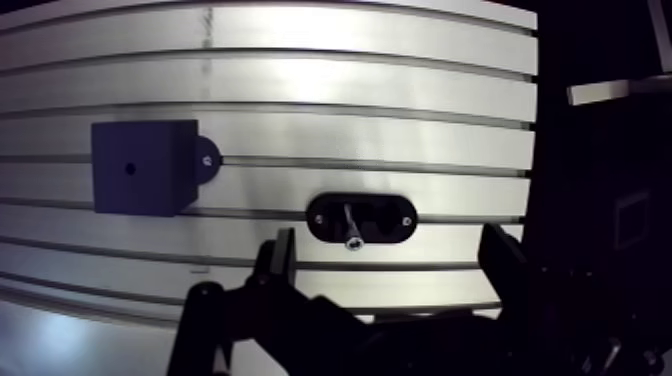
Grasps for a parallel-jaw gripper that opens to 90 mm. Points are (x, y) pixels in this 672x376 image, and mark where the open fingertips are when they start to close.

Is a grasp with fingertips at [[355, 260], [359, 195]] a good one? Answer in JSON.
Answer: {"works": true}

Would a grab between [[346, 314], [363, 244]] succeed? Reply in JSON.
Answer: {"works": false, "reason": "finger_hits_object"}

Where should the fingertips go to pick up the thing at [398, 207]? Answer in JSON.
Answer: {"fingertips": [[344, 265], [364, 188]]}

